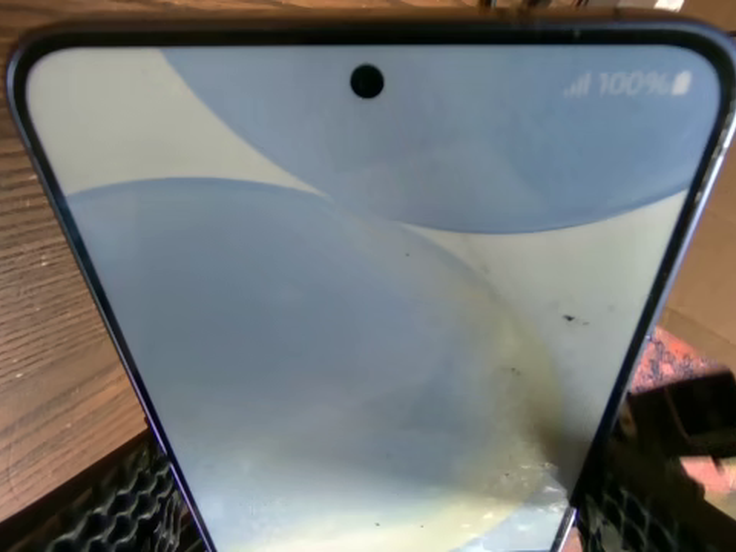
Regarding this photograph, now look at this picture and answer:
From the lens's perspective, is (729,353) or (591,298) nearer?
(591,298)

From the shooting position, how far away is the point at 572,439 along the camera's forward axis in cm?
7.9

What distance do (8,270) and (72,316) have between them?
0.098 feet

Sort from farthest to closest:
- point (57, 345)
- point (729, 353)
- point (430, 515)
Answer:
point (729, 353) → point (57, 345) → point (430, 515)

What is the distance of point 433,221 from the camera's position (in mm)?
59

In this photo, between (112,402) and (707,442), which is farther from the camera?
(707,442)

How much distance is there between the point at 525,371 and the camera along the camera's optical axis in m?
0.07

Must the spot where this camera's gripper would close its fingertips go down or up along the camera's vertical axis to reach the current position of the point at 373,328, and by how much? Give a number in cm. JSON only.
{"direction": "up", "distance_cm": 2.7}

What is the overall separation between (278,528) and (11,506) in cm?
15.4

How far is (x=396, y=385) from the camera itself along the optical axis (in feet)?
0.24

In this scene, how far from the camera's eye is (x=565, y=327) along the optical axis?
67mm

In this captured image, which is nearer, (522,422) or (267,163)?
(267,163)

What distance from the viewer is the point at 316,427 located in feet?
0.26

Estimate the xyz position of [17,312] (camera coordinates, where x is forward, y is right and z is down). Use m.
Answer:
(0.143, -0.098, 0.010)

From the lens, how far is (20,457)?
179 mm

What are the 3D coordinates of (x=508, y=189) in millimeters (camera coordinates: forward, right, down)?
(56, 16, -10)

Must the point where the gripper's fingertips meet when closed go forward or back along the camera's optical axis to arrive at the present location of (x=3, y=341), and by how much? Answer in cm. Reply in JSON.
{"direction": "forward", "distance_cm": 5.0}

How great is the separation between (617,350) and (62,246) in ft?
0.47

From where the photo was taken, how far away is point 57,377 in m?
0.17

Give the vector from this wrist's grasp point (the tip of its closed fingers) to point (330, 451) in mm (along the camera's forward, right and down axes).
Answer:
(-12, -9, -5)

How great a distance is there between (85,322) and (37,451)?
5.9 centimetres

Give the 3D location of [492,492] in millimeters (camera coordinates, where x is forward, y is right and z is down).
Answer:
(88, 23, 39)

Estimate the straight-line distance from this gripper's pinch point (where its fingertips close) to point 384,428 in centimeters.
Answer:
1.8

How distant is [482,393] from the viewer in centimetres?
7.4

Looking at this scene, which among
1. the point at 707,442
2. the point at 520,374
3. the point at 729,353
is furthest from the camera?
the point at 729,353

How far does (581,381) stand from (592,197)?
0.098 feet
